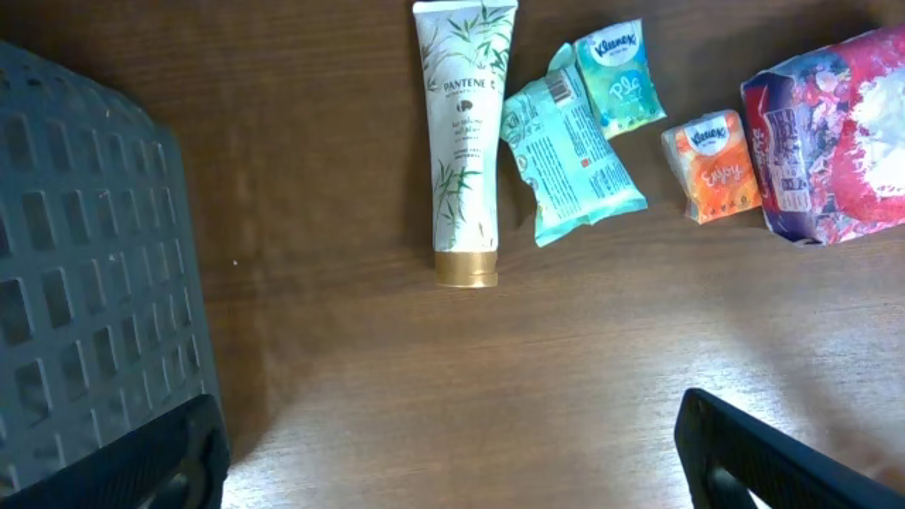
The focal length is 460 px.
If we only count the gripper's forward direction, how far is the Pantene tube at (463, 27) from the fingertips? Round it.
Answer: Approximately 0.30 m.
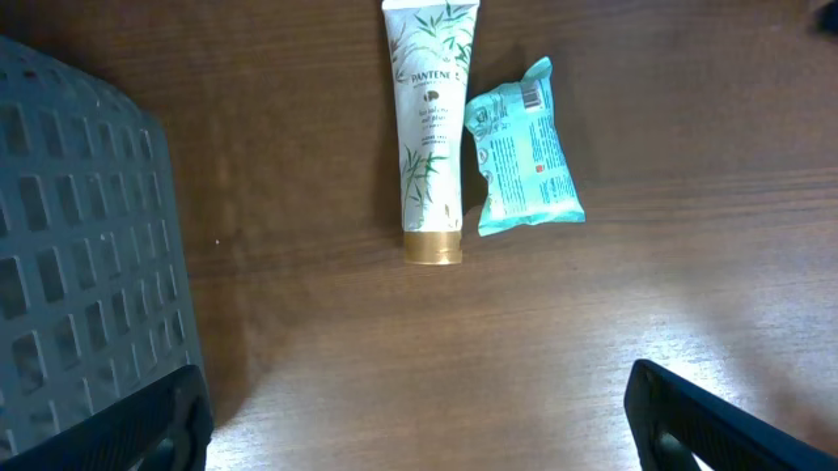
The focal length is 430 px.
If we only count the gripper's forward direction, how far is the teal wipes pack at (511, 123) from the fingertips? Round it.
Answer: Approximately 0.27 m.
